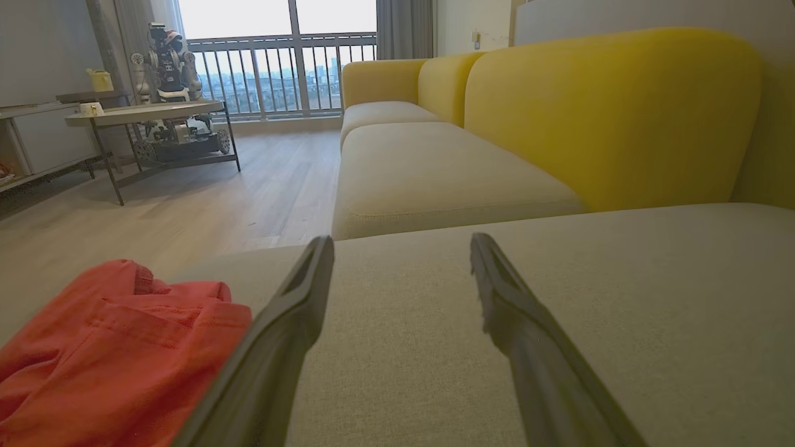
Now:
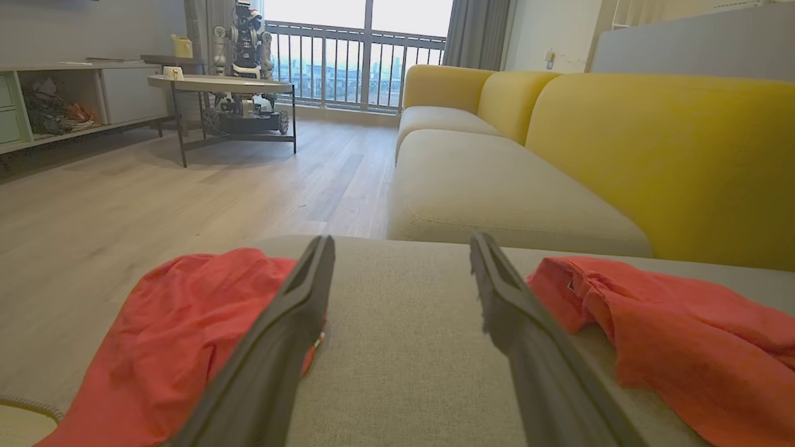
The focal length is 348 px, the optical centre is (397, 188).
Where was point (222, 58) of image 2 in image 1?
[145, 86]
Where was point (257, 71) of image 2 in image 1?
[185, 93]
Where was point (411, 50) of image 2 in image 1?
[343, 49]
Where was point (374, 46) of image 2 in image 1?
[305, 50]
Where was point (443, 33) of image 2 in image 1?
[373, 28]
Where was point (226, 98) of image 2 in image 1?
[157, 126]
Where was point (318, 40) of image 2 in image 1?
[246, 52]
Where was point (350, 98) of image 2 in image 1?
[291, 106]
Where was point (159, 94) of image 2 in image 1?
[83, 133]
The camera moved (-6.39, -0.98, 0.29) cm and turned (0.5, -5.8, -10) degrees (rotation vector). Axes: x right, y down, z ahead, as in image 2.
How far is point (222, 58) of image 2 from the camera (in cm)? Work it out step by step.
In image 1: (145, 86)
Lens distortion: small
Corrected for the turn = (145, 86) rotated by (-0.5, 5.8, 10) degrees = (215, 59)
Shift in x = 215 - 222 = -7 px, too small to triangulate
Depth by eye ≈ 234.8 cm
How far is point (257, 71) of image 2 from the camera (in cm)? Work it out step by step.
In image 1: (185, 93)
Lens distortion: small
Corrected for the turn = (185, 93) rotated by (-0.5, 5.8, 10) degrees = (249, 71)
Shift in x = 249 - 257 = -8 px, too small to triangulate
Depth by eye ≈ 245.1 cm
